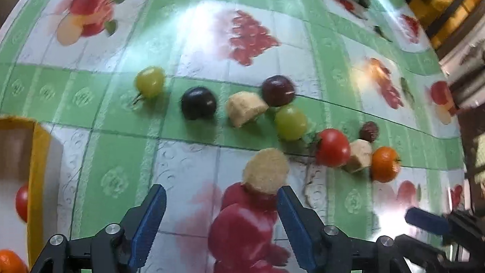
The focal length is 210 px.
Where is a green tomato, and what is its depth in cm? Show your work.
Position in the image: (290, 121)
Edges: (288, 105), (295, 140)
Apparent span = √((295 - 288)² + (140 - 105)²) = 36 px
Physical span ≈ 2.7 cm
Distance = focal length · physical span / apparent span = 210 · 2.7 / 36 = 15.8 cm
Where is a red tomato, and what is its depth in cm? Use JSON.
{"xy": [333, 152], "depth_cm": 14.3}
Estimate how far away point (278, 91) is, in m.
0.156
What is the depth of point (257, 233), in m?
0.138
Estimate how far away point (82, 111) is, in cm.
15.3
